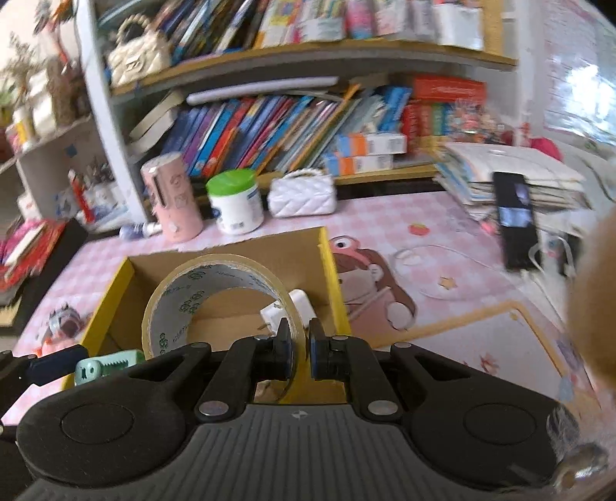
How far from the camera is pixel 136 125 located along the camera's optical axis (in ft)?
1.757

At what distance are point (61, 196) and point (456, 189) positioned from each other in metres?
1.052

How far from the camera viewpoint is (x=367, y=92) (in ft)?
1.790

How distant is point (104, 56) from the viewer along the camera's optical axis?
0.376 m

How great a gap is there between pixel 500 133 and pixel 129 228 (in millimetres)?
920

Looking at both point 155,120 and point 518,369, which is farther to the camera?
point 155,120

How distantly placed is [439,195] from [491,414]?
603 millimetres

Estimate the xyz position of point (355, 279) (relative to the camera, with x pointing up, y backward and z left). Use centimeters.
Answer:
(-3.2, -39.5, -8.1)

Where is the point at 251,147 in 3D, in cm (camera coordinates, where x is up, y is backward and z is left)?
(23.8, -59.7, 10.1)

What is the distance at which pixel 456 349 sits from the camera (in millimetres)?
279

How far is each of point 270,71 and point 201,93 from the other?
16.0 centimetres

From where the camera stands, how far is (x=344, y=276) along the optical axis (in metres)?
0.404

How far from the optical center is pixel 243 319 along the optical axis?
357mm

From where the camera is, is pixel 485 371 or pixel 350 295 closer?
pixel 485 371

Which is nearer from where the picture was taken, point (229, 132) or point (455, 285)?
point (455, 285)

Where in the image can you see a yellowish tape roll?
[216,301]

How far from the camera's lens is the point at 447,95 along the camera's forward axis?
54.4 cm

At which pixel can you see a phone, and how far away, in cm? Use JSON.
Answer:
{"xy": [516, 220], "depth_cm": 34.4}

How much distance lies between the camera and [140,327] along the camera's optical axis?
30.1cm
